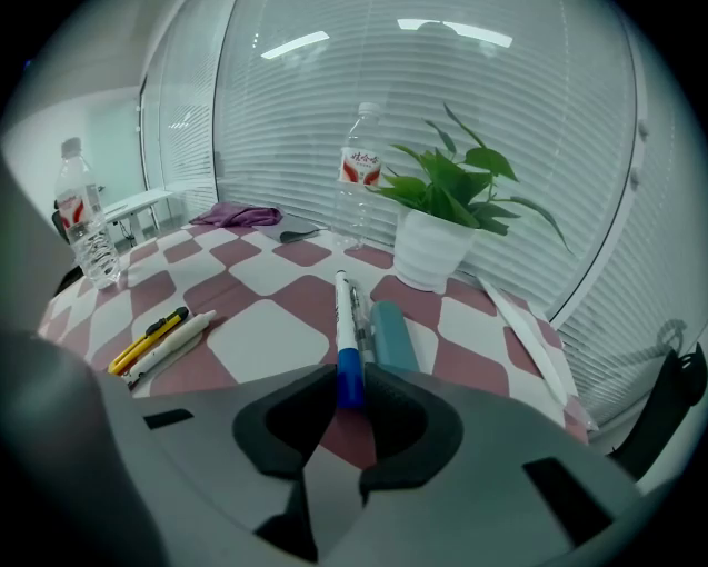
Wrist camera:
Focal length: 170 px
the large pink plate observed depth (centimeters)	Not in frame.
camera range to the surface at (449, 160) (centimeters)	13.1
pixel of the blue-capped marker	(346, 322)
